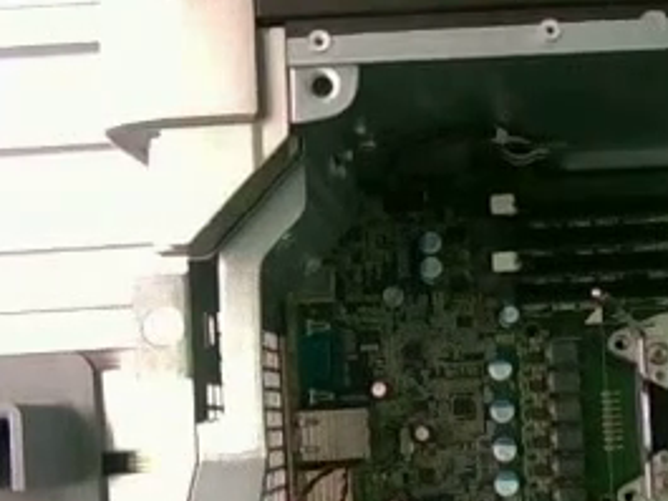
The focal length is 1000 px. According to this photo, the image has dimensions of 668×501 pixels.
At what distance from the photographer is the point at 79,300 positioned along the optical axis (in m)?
0.402

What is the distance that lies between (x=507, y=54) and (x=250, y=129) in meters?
0.058

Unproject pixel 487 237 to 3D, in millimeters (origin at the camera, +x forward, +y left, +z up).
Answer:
(360, -55, 5)

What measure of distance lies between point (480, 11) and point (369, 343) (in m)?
0.166

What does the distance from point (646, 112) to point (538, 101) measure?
3.8 cm

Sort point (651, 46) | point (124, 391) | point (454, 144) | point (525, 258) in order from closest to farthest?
point (651, 46) < point (454, 144) < point (525, 258) < point (124, 391)

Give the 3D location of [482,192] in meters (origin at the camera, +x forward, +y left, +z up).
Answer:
(0.360, -0.054, 0.021)

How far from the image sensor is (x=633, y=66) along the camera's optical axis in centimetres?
23.2

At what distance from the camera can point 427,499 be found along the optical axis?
34.8 centimetres

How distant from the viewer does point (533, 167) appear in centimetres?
35.6

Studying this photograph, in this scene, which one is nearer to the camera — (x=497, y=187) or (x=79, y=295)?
(x=497, y=187)

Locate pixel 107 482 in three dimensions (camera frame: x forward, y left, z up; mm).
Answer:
(389, 85, -88)

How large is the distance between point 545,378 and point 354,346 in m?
0.070

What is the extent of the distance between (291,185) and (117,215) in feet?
0.600

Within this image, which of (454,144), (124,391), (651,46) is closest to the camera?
(651,46)

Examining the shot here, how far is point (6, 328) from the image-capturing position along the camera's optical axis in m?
0.405

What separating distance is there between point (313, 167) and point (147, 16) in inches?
1.96

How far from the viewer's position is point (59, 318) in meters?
0.402

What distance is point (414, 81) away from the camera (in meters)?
0.242

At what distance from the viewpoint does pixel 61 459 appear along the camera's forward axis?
0.378 meters

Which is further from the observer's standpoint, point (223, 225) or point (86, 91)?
point (86, 91)

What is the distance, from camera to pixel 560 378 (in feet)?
1.131
